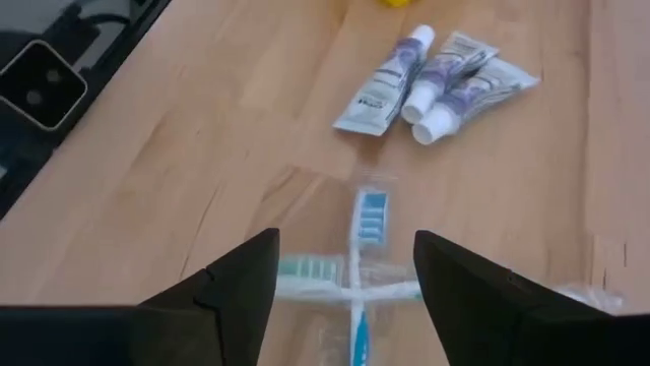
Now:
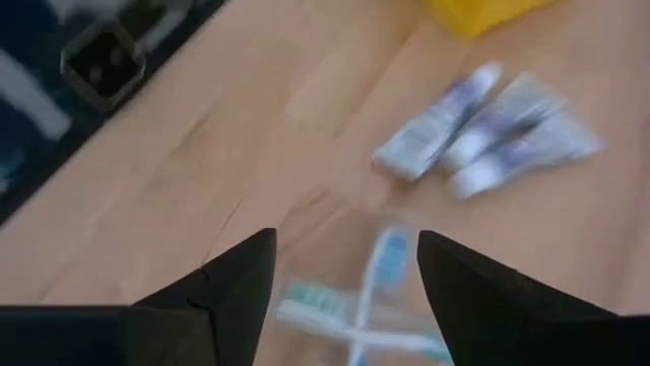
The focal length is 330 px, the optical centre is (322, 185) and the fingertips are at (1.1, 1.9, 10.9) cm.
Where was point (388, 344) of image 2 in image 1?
[384, 295]
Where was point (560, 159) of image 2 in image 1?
[504, 96]
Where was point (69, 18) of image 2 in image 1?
out of view
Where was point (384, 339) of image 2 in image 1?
[380, 291]
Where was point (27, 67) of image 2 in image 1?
out of view
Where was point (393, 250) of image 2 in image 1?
[372, 209]
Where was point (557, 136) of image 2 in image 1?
[498, 78]
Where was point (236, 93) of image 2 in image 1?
[187, 95]
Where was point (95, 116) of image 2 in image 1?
[43, 144]
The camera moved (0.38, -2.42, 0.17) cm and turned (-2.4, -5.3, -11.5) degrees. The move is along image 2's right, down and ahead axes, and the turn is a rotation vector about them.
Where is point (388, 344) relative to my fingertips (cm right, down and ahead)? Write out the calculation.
Same point in image 1: (384, 295)
Lens distortion: small
Corrected for the turn = (384, 295) rotated by (2.4, 5.3, 11.5) degrees = (393, 295)
Parallax in y = 295 - 344 = -49 px
Pixels from centre = 295 - 185 = 110 px
Depth = (focal length * move down - pixels from centre * move ahead) / parallax = (330 * (-2.42) - 110 * 0.17) / (-49) = (-798.6 - 18.7) / (-49) = -817.3 / (-49) = 16.7 cm
Right of the camera = (x - centre x) * depth / focal length = (388 - 322) * 16.7 / 330 = 3.3 cm
Down from the camera = (y - centre y) * depth / focal length = (344 - 185) * 16.7 / 330 = 8.0 cm
From the fingertips = (right, down, depth) - fingertips = (3.3, 8.0, 16.7) - (1.1, 1.9, 10.9) = (2.2, 6.1, 5.8) cm
Would closing now pinch that exact spot? no
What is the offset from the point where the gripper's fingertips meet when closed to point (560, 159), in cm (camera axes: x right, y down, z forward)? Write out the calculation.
Same point in image 1: (504, 96)
Lens distortion: small
Corrected for the turn = (504, 96) rotated by (2.4, 5.3, 11.5) degrees = (565, 119)
Parallax in y = 119 - 159 = -40 px
Pixels from centre = 119 - 185 = -66 px
Depth = (focal length * move down - pixels from centre * move ahead) / parallax = (330 * (-2.42) - (-66) * 0.17) / (-40) = (-798.6 - (-11.22)) / (-40) = -787.38 / (-40) = 19.7 cm
Right of the camera ≈ 14.4 cm
Down from the camera ≈ -1.6 cm
From the fingertips = (right, down, depth) - fingertips = (14.4, -1.6, 19.7) - (1.1, 1.9, 10.9) = (13.3, -3.5, 8.8) cm
Would closing now pinch that exact spot? no
